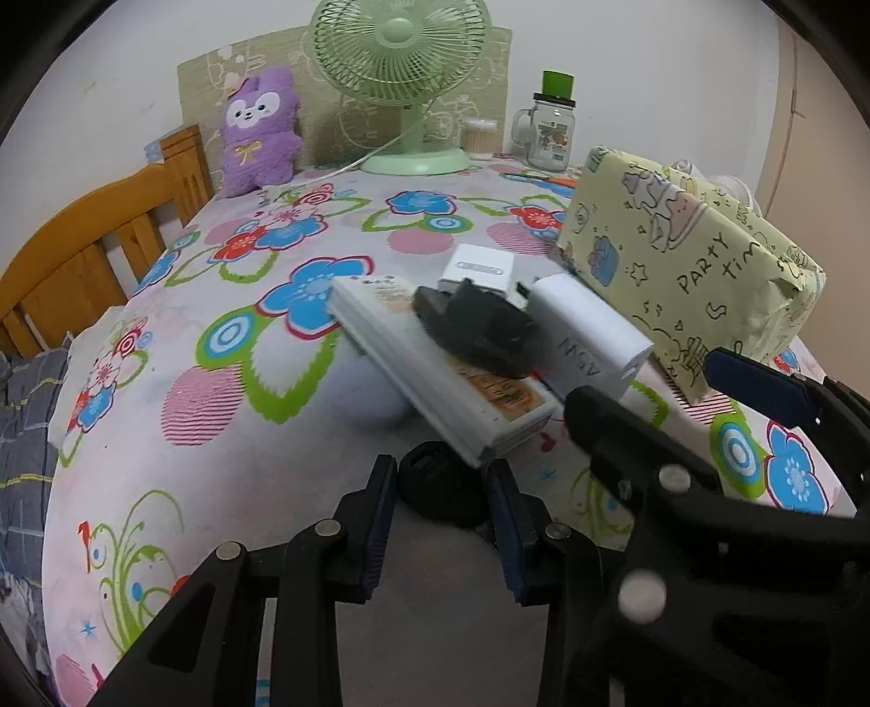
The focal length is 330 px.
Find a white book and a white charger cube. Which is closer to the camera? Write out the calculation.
White book: pixel (484, 413), depth ≈ 11.2 cm
White charger cube: pixel (488, 268), depth ≈ 18.3 cm
Comparison: 11.2 < 18.3
Answer: white book
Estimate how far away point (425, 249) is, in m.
0.24
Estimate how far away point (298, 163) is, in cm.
46.5
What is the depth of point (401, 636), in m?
0.09
